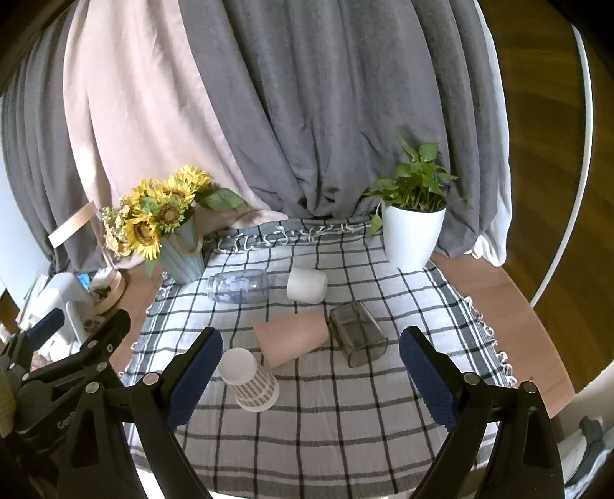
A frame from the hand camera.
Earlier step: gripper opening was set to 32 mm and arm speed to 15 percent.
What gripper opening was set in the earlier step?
The gripper opening was set to 32 mm.
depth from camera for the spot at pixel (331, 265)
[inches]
21.2
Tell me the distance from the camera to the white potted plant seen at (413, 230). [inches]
16.6
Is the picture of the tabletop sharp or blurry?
Fairly sharp
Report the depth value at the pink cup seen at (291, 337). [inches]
13.1
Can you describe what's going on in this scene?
A robot's dark gripper reaches over a wooden table covered with a checked, fringed cloth, where several cups and a clear bottle are lying on their sides. Yellow flowers and a leafy green plant stand toward the back of the table. Grey and pale pink curtains hang behind it.
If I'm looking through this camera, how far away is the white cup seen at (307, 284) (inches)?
16.8
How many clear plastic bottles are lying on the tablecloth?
There is one clear bottle on the tablecloth.
